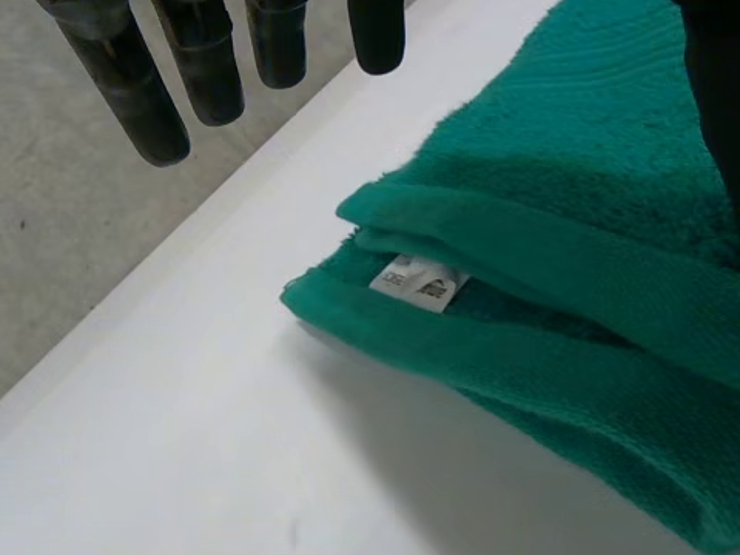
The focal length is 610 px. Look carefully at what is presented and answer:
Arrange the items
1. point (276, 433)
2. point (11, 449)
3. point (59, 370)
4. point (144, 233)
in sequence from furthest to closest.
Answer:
point (144, 233) → point (59, 370) → point (11, 449) → point (276, 433)

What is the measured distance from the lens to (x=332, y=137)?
1.554 ft

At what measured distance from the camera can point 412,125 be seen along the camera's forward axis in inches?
14.67

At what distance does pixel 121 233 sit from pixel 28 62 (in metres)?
0.171

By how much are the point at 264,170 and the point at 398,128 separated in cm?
20.1

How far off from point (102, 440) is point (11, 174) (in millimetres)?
357

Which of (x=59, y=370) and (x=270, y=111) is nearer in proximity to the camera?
(x=59, y=370)

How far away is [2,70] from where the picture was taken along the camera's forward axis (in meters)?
0.553

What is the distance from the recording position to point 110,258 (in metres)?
0.617

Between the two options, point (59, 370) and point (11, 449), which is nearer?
point (11, 449)

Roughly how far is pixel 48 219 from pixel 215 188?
159mm

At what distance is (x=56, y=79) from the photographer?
571 millimetres

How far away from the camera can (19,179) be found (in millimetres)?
574

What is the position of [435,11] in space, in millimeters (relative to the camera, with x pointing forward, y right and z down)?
(569, 62, -249)

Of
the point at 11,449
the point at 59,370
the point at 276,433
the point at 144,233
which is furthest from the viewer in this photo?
the point at 144,233

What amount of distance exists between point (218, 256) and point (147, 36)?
11.08 inches

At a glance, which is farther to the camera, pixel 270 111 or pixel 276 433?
pixel 270 111

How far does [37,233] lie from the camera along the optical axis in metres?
0.588

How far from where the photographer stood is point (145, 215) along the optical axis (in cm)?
62.3

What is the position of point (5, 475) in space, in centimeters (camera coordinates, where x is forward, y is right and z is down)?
(39.9, -23.8, 13.0)

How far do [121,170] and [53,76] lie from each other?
0.325ft

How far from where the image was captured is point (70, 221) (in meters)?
0.597

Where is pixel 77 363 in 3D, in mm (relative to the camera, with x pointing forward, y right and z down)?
(491, -234, 69)
